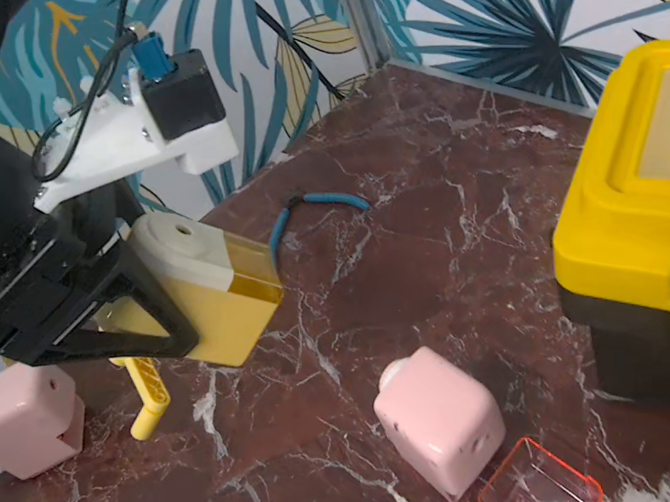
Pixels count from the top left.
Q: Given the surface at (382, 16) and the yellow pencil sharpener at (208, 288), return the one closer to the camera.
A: the yellow pencil sharpener at (208, 288)
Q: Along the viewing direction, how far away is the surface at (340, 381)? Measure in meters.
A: 0.49 m
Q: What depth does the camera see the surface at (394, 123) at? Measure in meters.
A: 0.71 m
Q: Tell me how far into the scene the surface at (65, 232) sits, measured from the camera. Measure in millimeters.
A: 268 mm
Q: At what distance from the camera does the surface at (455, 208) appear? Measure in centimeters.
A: 57 cm
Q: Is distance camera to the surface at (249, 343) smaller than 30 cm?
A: no
